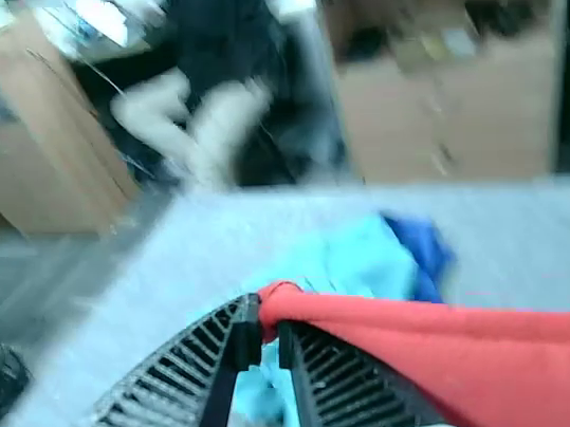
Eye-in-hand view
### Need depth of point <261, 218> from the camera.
about 70 centimeters

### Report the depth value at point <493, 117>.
about 116 centimeters

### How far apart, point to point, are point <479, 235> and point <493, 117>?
about 73 centimeters

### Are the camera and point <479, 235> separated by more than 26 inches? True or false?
false

